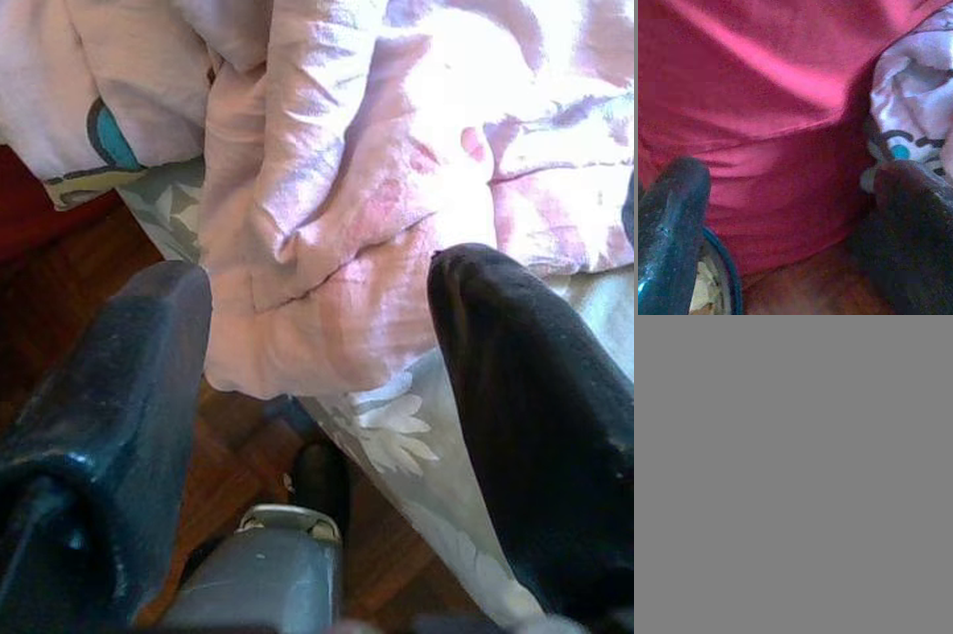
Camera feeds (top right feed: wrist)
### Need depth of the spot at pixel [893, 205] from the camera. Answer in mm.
~96mm

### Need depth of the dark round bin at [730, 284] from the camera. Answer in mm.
~445mm

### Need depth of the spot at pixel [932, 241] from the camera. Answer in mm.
~74mm

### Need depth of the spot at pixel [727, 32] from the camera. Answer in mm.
~174mm

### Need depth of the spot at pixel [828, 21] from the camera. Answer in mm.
~209mm

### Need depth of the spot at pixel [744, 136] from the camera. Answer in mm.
~305mm

